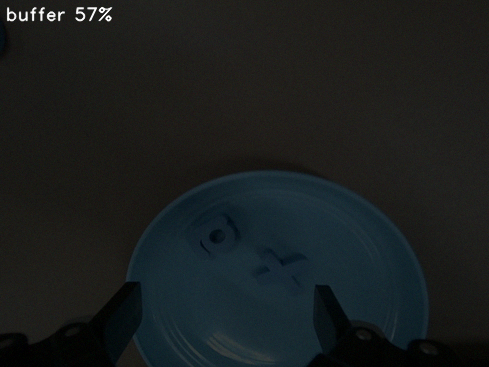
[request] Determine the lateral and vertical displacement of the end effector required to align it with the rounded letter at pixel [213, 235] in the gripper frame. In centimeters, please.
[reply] 1.3 centimetres left, 2.5 centimetres up
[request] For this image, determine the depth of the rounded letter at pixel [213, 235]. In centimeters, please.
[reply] 20.5 centimetres
